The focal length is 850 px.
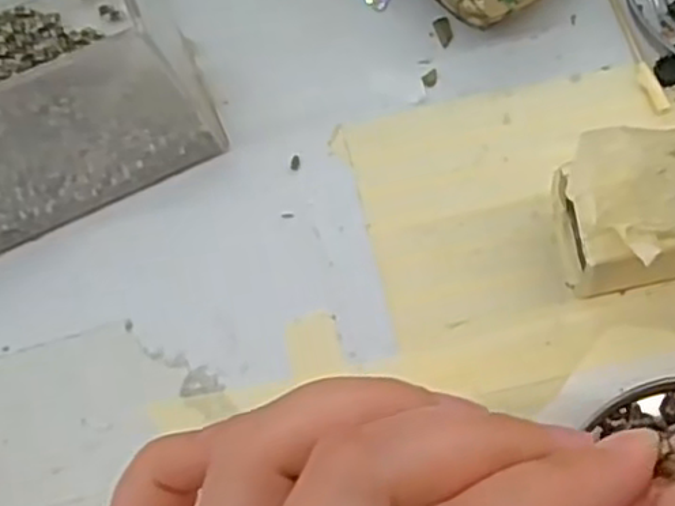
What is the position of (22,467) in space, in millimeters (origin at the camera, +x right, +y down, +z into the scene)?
(-85, 58, 260)

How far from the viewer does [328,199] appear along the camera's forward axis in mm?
264

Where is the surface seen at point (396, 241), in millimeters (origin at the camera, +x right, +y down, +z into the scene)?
(18, -4, 255)

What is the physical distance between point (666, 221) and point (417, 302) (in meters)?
0.077

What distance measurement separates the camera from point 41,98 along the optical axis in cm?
28.3

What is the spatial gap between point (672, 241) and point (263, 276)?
0.120m

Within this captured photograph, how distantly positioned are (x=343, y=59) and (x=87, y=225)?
0.094 metres

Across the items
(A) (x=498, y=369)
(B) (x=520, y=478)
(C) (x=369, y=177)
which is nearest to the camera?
(B) (x=520, y=478)

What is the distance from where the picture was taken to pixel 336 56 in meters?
0.280

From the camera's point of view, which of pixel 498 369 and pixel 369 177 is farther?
pixel 369 177

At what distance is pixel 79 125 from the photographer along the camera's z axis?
0.282 m

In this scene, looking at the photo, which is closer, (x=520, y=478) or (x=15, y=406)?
(x=520, y=478)

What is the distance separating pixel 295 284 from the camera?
25.8 centimetres

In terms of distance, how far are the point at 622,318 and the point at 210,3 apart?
0.568 feet

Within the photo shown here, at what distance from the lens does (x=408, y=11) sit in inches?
10.95

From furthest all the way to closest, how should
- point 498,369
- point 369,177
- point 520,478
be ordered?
point 369,177 → point 498,369 → point 520,478

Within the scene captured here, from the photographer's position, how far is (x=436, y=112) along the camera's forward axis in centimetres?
26.5

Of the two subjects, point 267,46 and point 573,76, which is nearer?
point 573,76

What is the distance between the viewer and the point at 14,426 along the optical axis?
263 mm

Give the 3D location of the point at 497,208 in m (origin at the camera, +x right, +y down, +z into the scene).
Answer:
(0.048, -0.013, 0.252)

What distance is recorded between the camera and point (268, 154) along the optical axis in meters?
0.272

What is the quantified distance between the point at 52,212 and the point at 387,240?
3.93 inches
